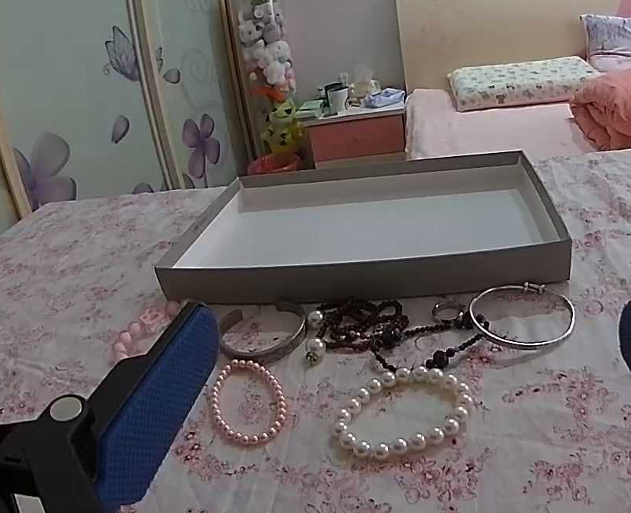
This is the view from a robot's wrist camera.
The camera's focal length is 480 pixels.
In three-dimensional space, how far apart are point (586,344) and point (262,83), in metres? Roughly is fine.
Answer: 2.23
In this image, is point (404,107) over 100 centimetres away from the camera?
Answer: Yes.
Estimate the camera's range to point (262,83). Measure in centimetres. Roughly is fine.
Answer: 226
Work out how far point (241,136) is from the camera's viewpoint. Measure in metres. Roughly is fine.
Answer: 2.49
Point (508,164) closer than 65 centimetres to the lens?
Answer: Yes.
